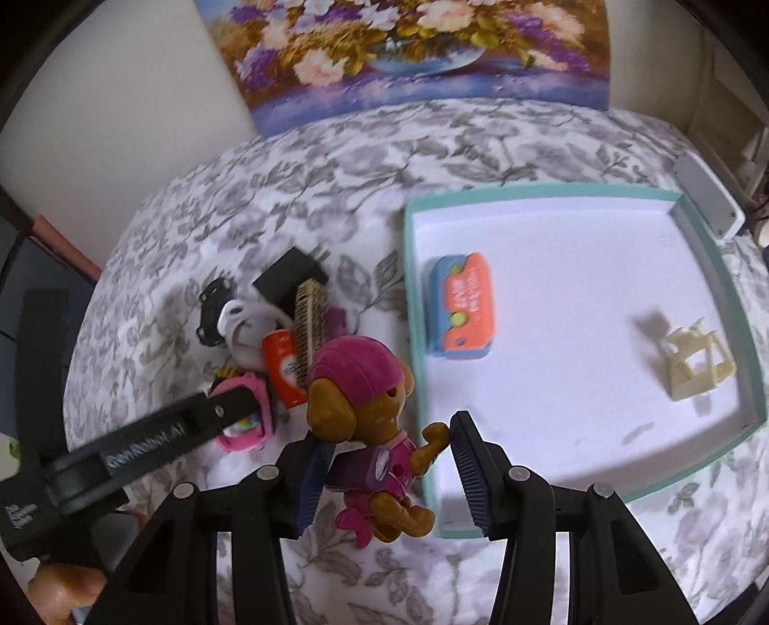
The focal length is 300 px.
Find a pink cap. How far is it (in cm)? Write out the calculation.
Position in the image: (364, 369)
Edge pixels: (318, 351), (393, 387)
Size in pixels = √((393 - 318)² + (387 - 351)²) = 83 px
Real size ≈ 2.8 cm
Distance from the camera = focal length · real size / size in pixels = 300 · 2.8 / 83 = 10.1 cm
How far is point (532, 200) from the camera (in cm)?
20.2
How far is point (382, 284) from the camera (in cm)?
22.5
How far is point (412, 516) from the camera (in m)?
0.092
